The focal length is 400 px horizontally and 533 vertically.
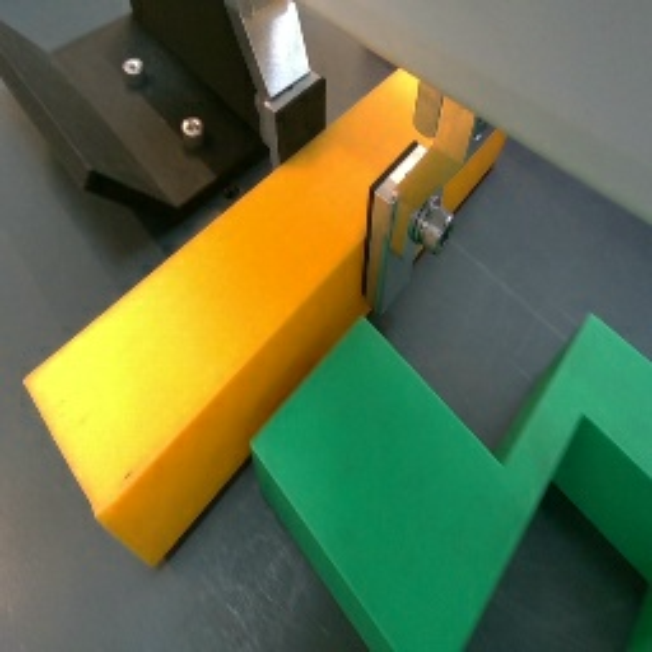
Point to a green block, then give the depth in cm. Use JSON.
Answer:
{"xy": [485, 485], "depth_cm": 10.1}

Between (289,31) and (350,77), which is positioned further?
(350,77)

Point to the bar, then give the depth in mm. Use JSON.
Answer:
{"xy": [205, 332], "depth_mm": 104}

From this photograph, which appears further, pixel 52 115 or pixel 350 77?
pixel 350 77

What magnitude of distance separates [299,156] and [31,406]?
11.2cm

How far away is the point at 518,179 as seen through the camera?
0.20m

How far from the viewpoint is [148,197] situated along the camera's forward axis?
154 millimetres

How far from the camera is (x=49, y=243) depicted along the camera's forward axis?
16.5 centimetres

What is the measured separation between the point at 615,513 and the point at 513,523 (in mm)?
47

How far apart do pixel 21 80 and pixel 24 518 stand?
0.392ft

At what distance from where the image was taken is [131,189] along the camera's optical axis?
14.7 centimetres

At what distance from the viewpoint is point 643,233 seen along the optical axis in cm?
18.4

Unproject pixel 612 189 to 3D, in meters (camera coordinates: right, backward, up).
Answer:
(0.041, -0.056, 0.014)

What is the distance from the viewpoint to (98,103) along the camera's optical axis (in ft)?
0.64

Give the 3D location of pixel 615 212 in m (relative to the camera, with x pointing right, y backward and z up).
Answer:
(0.142, -0.189, 0.041)

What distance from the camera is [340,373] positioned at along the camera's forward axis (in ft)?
0.37

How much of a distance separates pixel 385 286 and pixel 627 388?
0.242ft

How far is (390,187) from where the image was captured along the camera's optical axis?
107mm

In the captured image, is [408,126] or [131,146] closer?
[408,126]
